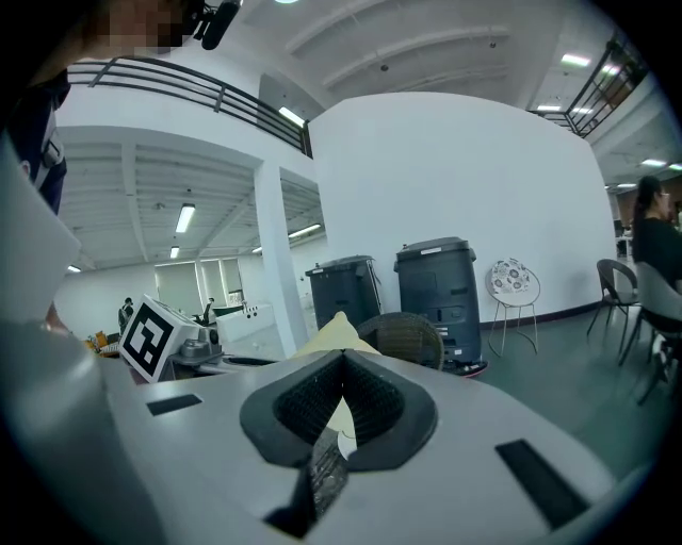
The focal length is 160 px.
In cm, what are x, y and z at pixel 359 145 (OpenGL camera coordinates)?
(22.3, 174.6, -189.0)

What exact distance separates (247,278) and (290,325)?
4983 millimetres

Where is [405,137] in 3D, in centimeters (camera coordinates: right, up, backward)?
(77.4, 167.1, -159.8)

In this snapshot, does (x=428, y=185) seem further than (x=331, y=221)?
No

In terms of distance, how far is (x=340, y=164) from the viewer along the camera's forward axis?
2058mm

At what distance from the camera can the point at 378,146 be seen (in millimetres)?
1772

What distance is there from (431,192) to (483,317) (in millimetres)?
1509

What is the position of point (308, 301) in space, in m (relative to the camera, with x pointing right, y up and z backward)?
(-1.151, -1.007, -5.181)

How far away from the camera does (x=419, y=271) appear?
3.450ft

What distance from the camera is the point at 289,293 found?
1625 millimetres

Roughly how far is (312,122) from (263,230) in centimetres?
227.5

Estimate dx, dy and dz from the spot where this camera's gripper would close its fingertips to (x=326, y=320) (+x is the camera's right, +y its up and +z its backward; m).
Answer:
(-0.147, -0.402, -1.323)

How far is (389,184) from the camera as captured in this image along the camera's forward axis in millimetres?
1788

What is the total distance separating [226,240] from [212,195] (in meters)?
2.659

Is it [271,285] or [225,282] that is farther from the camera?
[225,282]

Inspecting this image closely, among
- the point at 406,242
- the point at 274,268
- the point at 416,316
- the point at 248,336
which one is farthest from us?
the point at 248,336

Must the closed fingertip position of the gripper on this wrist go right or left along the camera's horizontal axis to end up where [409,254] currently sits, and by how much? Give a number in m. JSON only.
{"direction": "right", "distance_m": 0.462}

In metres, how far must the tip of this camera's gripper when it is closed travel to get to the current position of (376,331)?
0.880

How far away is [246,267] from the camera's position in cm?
553.4

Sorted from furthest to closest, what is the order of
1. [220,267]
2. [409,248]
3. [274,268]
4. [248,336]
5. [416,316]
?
1. [220,267]
2. [248,336]
3. [274,268]
4. [409,248]
5. [416,316]

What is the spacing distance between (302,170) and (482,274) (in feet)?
8.411

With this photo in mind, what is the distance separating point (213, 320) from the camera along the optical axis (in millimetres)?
4316

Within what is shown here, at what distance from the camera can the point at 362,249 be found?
205.1cm

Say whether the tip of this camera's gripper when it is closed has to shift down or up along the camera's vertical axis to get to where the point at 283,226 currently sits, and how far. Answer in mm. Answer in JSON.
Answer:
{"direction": "up", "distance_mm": 545}

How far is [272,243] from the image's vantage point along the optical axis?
153.3cm

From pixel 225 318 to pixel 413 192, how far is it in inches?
172.49

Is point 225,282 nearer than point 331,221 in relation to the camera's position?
No
